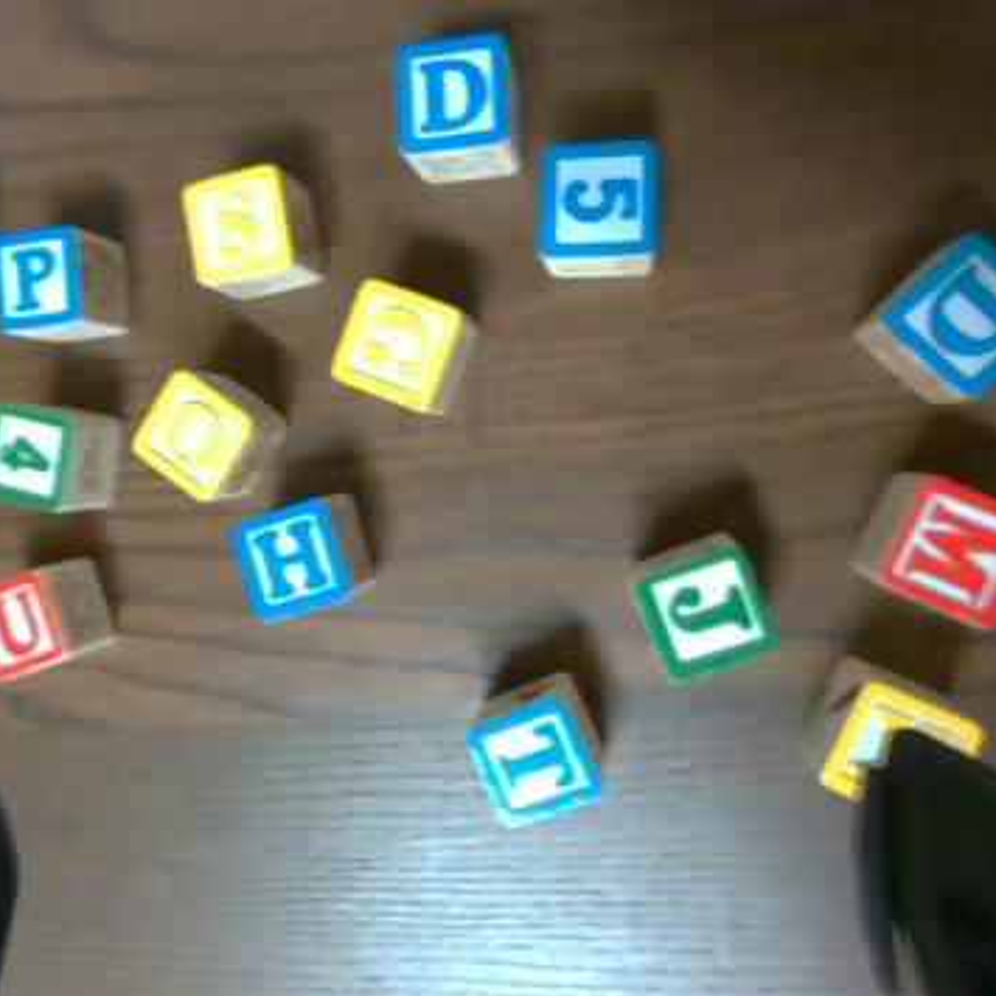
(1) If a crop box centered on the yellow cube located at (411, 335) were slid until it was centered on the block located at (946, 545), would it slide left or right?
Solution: right
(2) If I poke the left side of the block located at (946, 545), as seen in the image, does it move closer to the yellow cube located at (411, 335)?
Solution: no
